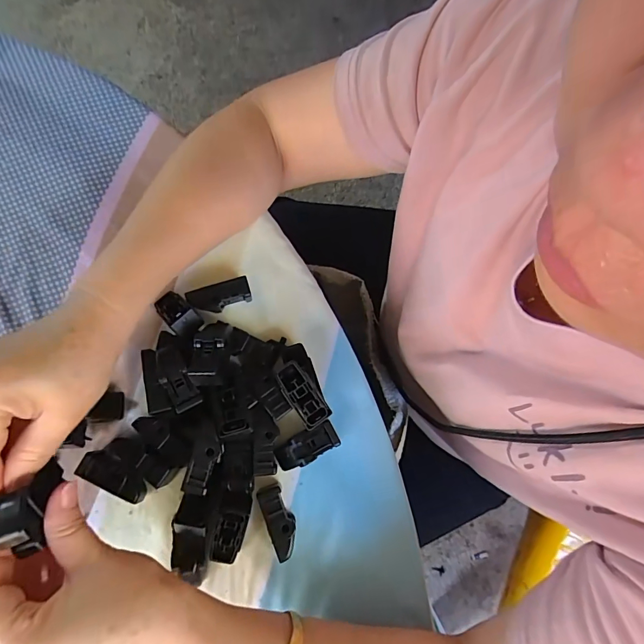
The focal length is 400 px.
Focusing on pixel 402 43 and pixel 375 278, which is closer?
pixel 402 43

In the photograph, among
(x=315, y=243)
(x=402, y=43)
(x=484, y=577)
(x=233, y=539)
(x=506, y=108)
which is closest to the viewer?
(x=506, y=108)

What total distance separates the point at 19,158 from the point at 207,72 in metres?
1.16

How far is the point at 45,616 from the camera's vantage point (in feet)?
0.65

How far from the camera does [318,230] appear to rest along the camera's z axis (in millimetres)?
594

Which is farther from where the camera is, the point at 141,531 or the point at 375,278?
the point at 375,278

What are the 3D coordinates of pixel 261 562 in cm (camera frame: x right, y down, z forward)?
(-4.5, 17.7, 29.9)

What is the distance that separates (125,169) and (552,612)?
443 mm

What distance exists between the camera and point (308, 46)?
4.483ft

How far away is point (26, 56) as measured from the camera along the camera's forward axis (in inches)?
15.18

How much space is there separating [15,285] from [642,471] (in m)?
0.44

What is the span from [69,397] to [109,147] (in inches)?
9.75

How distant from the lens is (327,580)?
0.977ft

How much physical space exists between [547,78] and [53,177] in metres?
0.38

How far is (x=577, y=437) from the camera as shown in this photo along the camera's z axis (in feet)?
0.72

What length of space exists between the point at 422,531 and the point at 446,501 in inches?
2.15

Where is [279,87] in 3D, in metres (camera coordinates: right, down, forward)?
(-0.033, -0.179, 0.310)

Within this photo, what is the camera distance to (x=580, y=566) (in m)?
0.23

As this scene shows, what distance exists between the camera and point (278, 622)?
0.805ft

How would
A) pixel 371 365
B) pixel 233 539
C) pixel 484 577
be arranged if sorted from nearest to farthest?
pixel 233 539
pixel 371 365
pixel 484 577

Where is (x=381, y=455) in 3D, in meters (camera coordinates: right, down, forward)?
(0.046, 0.105, 0.317)

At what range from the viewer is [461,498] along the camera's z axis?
57.9 centimetres

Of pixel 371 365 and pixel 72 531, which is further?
pixel 371 365
